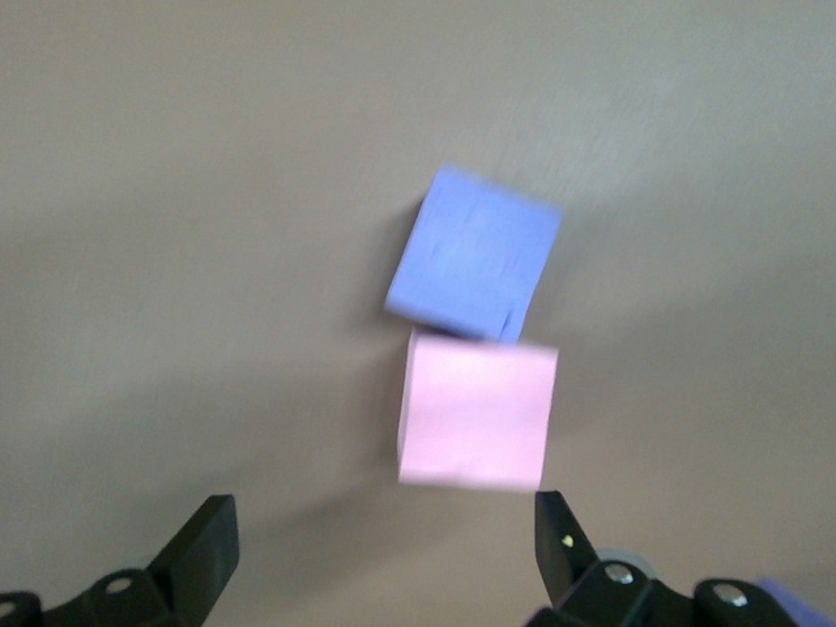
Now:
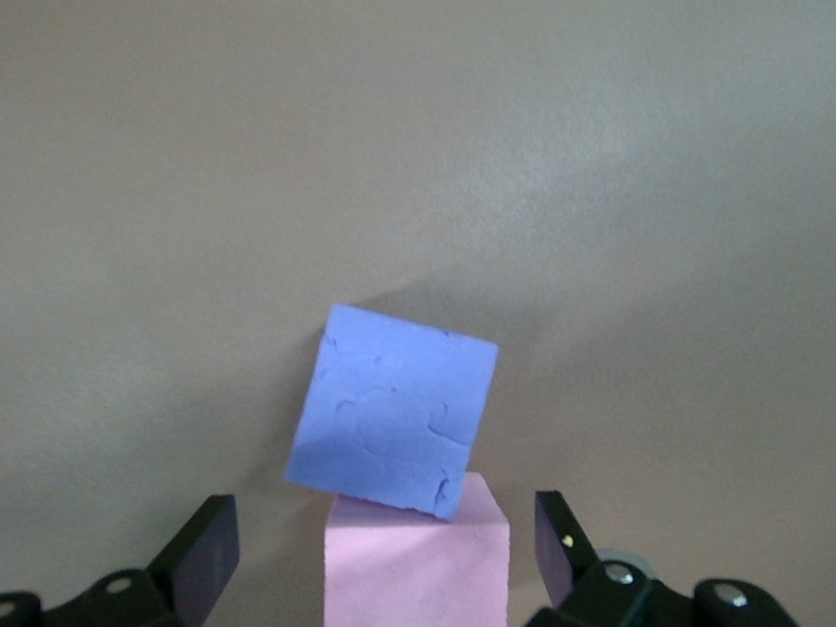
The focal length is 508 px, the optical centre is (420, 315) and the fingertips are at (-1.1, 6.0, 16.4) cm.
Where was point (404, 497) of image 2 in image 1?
[479, 322]
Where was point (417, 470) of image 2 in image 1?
[489, 306]
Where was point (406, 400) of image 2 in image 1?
[487, 251]
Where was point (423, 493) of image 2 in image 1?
[493, 323]
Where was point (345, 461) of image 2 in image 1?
[436, 291]
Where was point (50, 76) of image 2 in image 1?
out of view
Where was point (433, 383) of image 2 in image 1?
[508, 240]
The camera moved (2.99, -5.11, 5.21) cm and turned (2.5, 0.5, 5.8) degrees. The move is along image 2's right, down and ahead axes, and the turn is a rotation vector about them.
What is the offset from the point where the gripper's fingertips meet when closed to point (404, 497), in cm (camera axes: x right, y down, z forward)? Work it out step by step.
In image 1: (479, 322)
Lens distortion: small
Without the rotation = (479, 322) rotated by (-2.5, -0.5, -5.8) degrees = (476, 338)
Shift in y = 338 − 497 = -159 px
Pixels from centre = 338 − 315 = 23 px
Depth = (focal length × move down − pixels from centre × move ahead) ÷ shift = (508 × (-5.11) − 23 × 5.21) ÷ (-159) = (-2595.88 − 119.83) ÷ (-159) = -2715.71 ÷ (-159) = 17.1 cm
Right of the camera = (x − centre x) × depth ÷ focal length = (404 − 420) × 17.1 ÷ 508 = -0.5 cm
Down from the camera = (y − centre y) × depth ÷ focal length = (497 − 315) × 17.1 ÷ 508 = 6.1 cm
From the fingertips = (right, down, depth) − fingertips = (-0.5, 6.1, 17.1) − (-1.1, 6.0, 16.4) = (0.6, 0.1, 0.7) cm
Between the fingers? maybe
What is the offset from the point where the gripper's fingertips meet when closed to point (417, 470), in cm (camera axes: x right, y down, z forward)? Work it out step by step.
In image 1: (489, 306)
Lens distortion: small
Without the rotation = (489, 306) rotated by (-2.5, -0.5, -5.8) degrees = (484, 321)
Shift in y = 321 − 470 = -149 px
Pixels from centre = 321 − 315 = 6 px
Depth = (focal length × move down − pixels from centre × move ahead) ÷ shift = (508 × (-5.11) − 6 × 5.21) ÷ (-149) = (-2595.88 − 31.26) ÷ (-149) = -2627.14 ÷ (-149) = 17.6 cm
Right of the camera = (x − centre x) × depth ÷ focal length = (417 − 420) × 17.6 ÷ 508 = -0.1 cm
Down from the camera = (y − centre y) × depth ÷ focal length = (470 − 315) × 17.6 ÷ 508 = 5.4 cm
From the fingertips = (right, down, depth) − fingertips = (-0.1, 5.4, 17.6) − (-1.1, 6.0, 16.4) = (1.0, -0.6, 1.2) cm
Between the fingers? maybe
